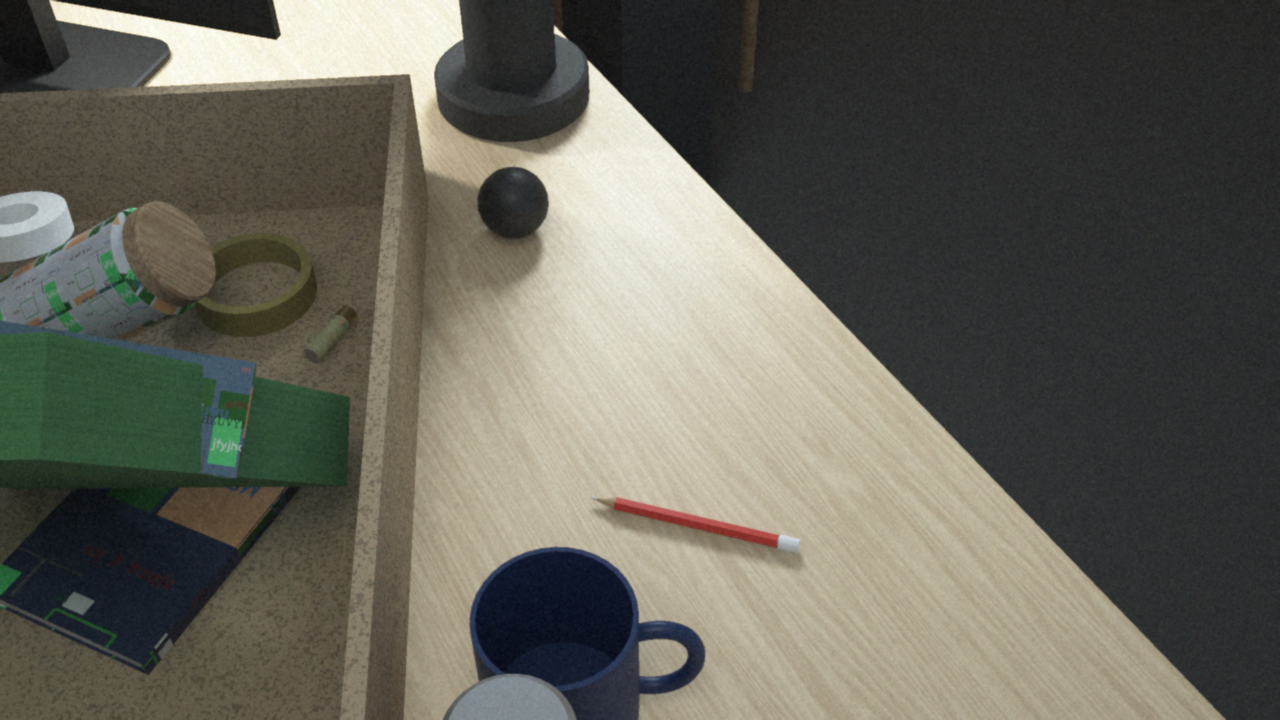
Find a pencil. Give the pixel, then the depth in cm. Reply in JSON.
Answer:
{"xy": [701, 523], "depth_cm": 83.6}

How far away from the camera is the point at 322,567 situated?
819mm

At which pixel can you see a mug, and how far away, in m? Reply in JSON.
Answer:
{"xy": [573, 632], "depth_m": 0.771}

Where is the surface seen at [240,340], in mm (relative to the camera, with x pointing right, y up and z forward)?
(-295, 14, 960)

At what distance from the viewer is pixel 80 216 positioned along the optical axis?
105.2 cm

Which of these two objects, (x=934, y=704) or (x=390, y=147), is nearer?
(x=934, y=704)

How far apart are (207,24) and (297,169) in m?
0.164

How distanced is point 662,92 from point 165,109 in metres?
1.193

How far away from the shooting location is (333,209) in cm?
106.6

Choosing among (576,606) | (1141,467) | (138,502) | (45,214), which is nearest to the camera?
(576,606)

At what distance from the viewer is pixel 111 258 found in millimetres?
843

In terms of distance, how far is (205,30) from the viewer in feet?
4.137

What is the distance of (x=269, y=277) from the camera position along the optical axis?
3.308 feet

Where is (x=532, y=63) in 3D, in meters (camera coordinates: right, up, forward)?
(-0.092, 0.254, 1.113)

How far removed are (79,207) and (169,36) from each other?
0.281m

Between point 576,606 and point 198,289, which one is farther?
point 198,289

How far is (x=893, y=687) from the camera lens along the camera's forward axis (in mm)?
763

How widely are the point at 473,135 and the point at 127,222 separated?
1.171 ft

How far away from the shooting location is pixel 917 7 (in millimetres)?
2798
